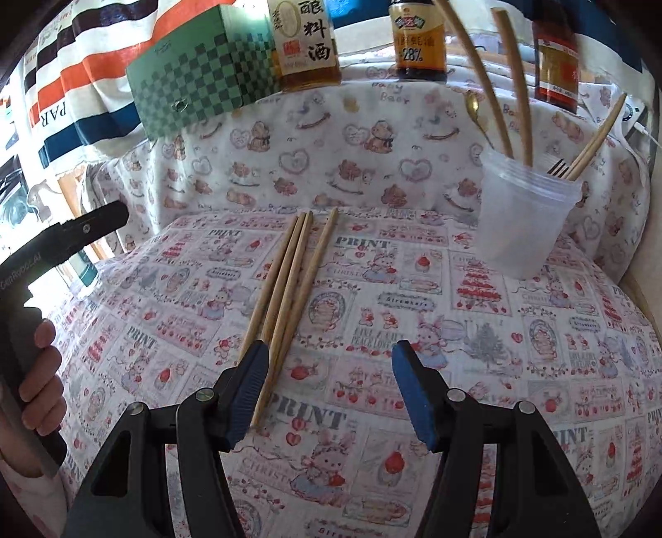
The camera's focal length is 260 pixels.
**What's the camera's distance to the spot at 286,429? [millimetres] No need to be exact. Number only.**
131

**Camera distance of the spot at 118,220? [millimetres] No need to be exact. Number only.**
119

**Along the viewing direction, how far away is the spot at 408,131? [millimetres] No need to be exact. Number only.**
214

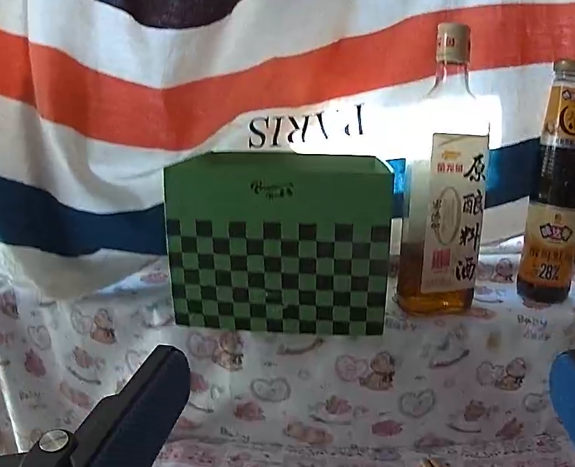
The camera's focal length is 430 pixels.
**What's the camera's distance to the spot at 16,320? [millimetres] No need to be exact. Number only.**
403

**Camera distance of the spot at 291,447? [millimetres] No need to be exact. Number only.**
396

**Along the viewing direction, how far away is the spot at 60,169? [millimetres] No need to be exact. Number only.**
355

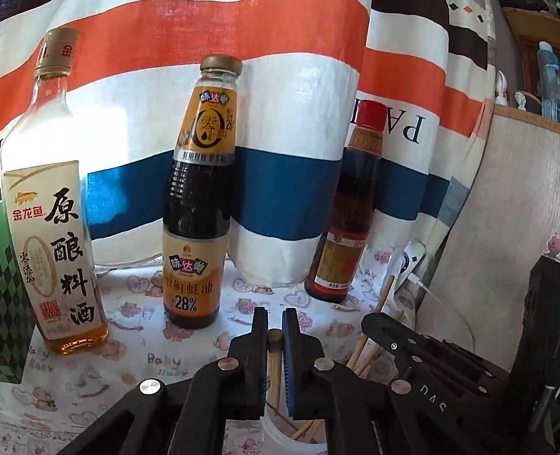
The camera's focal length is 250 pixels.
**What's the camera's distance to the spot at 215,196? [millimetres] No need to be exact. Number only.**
192

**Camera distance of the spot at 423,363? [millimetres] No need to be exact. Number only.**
110

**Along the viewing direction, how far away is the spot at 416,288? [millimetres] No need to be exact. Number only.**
374

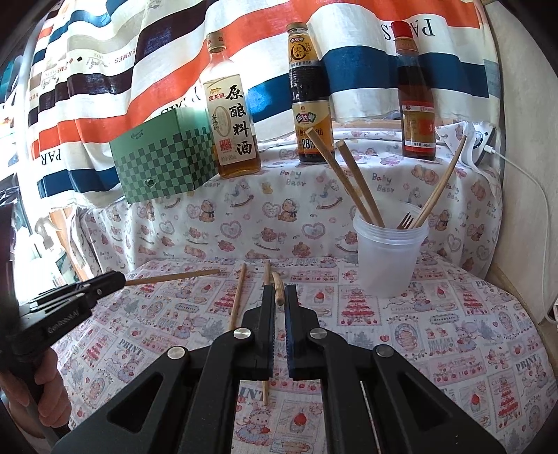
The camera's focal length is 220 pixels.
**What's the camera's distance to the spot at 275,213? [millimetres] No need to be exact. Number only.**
331

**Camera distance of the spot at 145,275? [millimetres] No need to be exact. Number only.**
378

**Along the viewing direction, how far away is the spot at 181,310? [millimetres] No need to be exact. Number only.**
281

